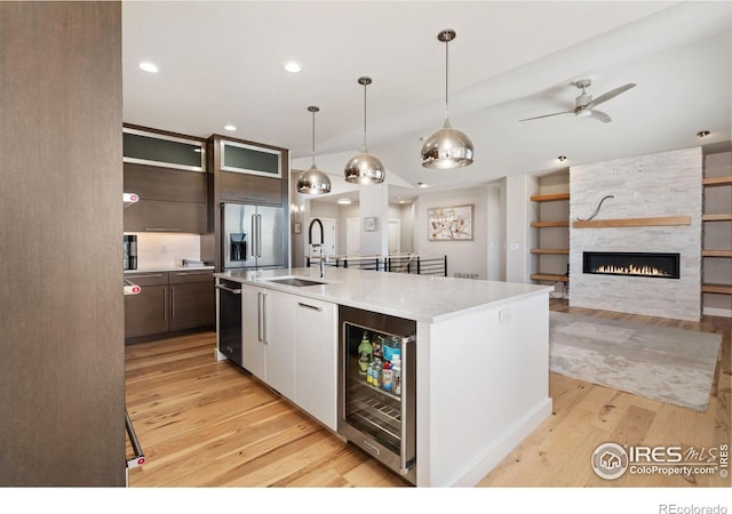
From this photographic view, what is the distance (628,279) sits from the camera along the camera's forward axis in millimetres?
5555

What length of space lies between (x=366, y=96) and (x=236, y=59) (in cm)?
121

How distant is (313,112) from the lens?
3727 millimetres

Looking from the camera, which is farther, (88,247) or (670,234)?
(670,234)

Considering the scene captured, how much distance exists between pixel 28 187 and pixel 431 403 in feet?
4.68

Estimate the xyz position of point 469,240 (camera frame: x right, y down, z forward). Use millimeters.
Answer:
(2643, -423, 8828)

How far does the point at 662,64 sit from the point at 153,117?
5629mm

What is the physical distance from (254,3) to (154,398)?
2.73 meters

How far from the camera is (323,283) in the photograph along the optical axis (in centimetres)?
256

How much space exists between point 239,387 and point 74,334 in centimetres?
215

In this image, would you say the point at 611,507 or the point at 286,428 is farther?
the point at 286,428

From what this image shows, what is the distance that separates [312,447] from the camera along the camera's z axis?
6.32 feet

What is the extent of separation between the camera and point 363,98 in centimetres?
338

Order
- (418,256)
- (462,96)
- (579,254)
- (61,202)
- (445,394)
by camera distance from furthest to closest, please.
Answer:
(418,256)
(579,254)
(462,96)
(445,394)
(61,202)

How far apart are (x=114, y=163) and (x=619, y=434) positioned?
2731 mm

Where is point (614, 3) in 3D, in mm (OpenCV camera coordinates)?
(1467, -1494, 2039)

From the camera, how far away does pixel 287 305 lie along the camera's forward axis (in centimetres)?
227

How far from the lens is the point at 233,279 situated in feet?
9.77

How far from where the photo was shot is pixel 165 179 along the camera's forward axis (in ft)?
14.1

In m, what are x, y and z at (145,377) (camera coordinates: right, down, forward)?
(-1.87, 1.02, 2.94)

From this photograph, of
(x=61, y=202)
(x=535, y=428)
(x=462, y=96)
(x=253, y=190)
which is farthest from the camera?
(x=253, y=190)

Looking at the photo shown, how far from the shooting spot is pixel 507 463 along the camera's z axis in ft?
5.86
